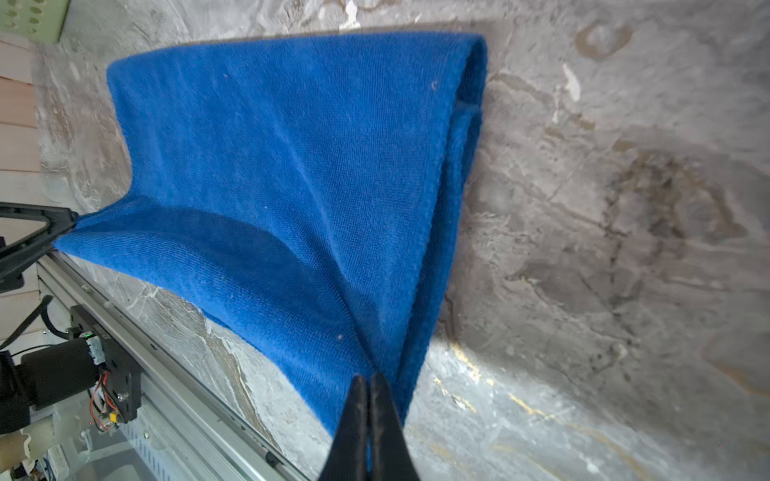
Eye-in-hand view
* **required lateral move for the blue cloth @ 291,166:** left
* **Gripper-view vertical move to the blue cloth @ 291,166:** up
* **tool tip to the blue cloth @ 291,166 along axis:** 89 mm
